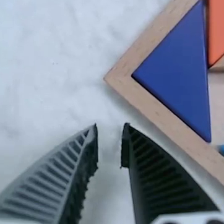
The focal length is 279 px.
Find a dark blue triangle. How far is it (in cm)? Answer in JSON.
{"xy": [181, 69], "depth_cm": 12.8}
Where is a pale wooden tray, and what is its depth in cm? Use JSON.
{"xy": [163, 116], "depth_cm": 12.9}
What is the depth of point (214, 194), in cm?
12.8
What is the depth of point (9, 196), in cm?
8.6
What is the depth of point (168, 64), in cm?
12.9
